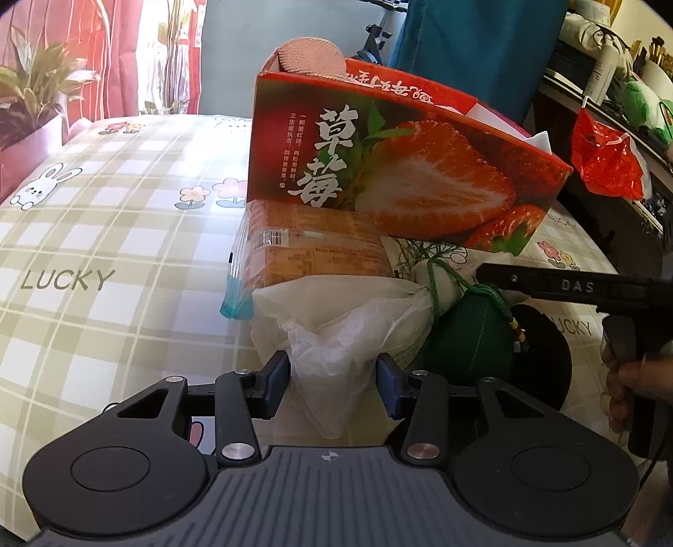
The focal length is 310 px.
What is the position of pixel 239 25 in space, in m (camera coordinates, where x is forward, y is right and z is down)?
(1.302, -0.534, -1.502)

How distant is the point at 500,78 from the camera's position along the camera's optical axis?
40.9 centimetres

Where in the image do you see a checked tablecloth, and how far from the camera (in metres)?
(105, 236), 0.213 metres

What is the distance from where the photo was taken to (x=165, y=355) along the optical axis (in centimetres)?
16.5

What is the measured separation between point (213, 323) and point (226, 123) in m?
0.360

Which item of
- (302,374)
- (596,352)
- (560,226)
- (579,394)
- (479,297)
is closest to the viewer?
(302,374)

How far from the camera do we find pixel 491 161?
229 mm

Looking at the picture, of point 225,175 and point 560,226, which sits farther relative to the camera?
point 560,226

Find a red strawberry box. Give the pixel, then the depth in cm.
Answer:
(404, 177), 24.0 cm

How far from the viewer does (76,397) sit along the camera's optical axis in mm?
129

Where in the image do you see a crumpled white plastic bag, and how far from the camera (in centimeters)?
(337, 320), 15.0 centimeters

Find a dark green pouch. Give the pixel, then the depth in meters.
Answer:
(471, 337), 0.169 meters

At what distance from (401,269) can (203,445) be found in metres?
0.202

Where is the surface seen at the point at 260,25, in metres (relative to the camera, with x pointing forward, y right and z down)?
(1.341, -0.411, -1.515)

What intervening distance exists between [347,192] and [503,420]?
0.215 metres

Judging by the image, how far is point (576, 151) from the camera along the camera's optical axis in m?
0.365

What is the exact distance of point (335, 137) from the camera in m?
0.211

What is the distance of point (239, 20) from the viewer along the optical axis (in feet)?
4.196

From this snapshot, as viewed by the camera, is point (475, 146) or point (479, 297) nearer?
point (479, 297)

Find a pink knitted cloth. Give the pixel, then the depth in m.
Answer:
(311, 57), 0.289 m

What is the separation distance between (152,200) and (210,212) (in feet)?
0.207

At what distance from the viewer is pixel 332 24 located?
1.431 m

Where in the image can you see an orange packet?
(311,253)
